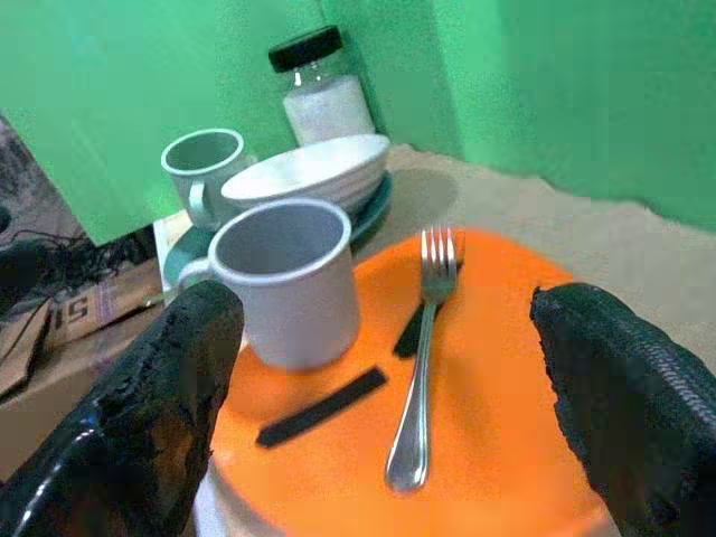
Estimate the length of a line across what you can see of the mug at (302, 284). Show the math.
Physical size ~ 10.3 cm
Edge pixels: (230, 221), (357, 333)
Size in the image = sqrt((357 - 230)**2 + (333 - 221)**2) = 169 px
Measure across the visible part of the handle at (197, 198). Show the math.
Physical size ~ 4.3 cm
Edge pixels: (193, 181), (205, 227)
Size in the image = sqrt((205 - 193)**2 + (227 - 181)**2) = 48 px
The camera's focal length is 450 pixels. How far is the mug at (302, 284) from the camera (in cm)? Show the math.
Depth = focal length * physical size / size in the image = 450 * 10.3 / 169 = 27.4 cm
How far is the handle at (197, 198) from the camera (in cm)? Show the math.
Depth = focal length * physical size / size in the image = 450 * 4.3 / 48 = 40.3 cm
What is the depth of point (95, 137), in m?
0.57
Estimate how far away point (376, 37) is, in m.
0.50
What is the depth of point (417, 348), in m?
0.27
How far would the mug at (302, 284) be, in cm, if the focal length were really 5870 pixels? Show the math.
Depth = focal length * physical size / size in the image = 5870 * 10.3 / 169 = 357.8 cm
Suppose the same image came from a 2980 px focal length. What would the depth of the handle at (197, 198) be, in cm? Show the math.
Depth = focal length * physical size / size in the image = 2980 * 4.3 / 48 = 267.0 cm
